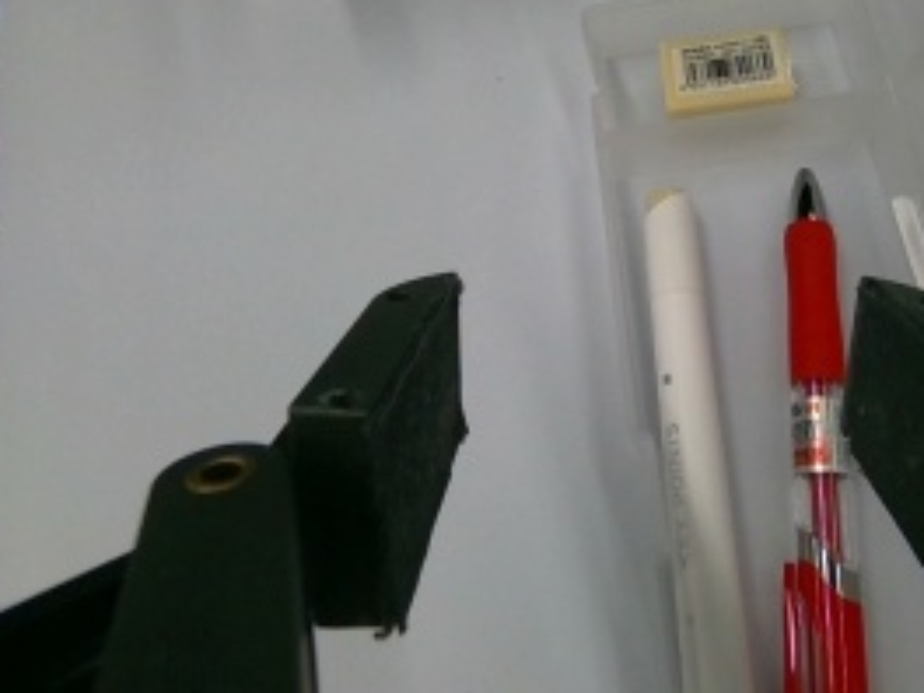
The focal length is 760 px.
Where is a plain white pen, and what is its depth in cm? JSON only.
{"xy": [698, 474], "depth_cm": 15.6}
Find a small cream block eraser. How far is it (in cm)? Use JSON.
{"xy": [726, 71], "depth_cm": 19.5}
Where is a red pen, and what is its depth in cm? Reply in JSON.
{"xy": [820, 449], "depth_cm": 15.4}
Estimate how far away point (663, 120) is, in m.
0.207
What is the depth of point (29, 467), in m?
0.193
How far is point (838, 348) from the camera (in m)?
0.164
